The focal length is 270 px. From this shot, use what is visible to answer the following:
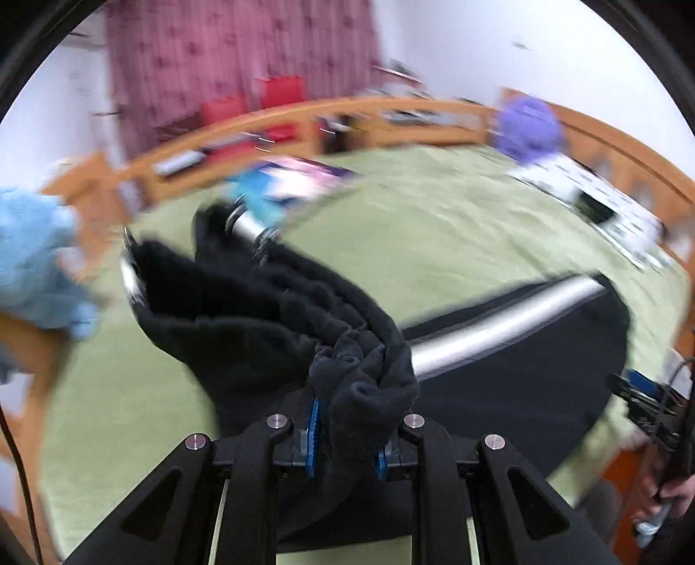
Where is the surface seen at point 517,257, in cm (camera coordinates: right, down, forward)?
(37.3, -9.6, 47.7)

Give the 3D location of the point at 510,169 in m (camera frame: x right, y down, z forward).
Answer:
(0.731, -0.578, 0.892)

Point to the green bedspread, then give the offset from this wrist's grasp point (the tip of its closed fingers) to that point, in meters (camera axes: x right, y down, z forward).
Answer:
(435, 226), offset (0.213, -0.209, 0.445)

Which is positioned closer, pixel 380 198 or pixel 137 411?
pixel 137 411

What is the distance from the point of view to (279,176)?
62.7 centimetres

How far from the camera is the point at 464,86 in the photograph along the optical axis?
1.23 meters

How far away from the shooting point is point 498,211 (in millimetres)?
622

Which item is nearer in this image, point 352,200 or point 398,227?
point 398,227

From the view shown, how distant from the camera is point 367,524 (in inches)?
7.12

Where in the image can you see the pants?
(278, 330)

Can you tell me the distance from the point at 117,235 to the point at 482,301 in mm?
1202

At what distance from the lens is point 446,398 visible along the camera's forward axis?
0.934 ft

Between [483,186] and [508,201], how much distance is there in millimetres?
124

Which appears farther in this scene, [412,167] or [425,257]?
[412,167]

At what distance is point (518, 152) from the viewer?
92.9 centimetres

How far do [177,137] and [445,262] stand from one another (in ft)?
7.22

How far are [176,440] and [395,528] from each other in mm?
290

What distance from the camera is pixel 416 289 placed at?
17.18 inches

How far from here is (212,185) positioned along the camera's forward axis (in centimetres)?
88.3
